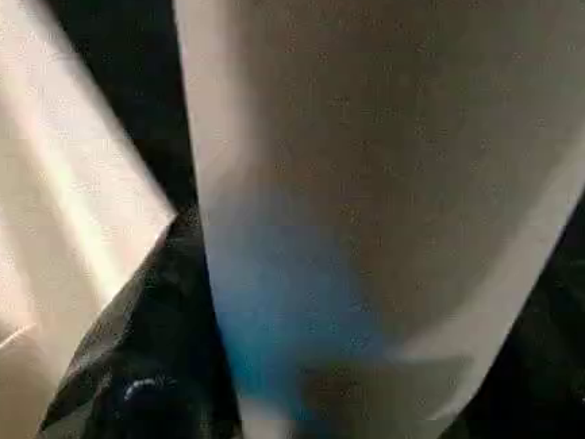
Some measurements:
For this image, determine the depth of the point at 231,347. (Unit: inches) Number only.
3
How far from the camera would you say the point at 74,260 is in inches? Number only.
9
How far off is the point at 338,399 from whoever took this picture in inches? Number only.
3
i need the depth for the point at 526,328
(Unit: inches) Number only.
3
